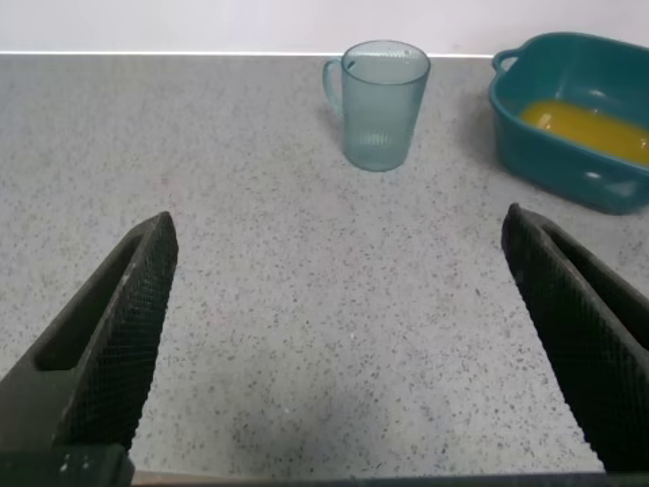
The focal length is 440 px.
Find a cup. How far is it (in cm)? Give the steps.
Pixel: (384, 103)
Endpoints: (352, 164), (383, 41)
Apparent span = sqrt((383 - 352)**2 + (164 - 41)**2) = 127 px
True span ~ 12.5 cm
Distance = focal length * true span / apparent span = 440 * 12.5 / 127 = 43.3 cm
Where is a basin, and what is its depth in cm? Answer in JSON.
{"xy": [573, 148], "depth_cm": 36.9}
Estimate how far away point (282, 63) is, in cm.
62.5
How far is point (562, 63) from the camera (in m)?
0.499
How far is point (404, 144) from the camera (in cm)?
45.4
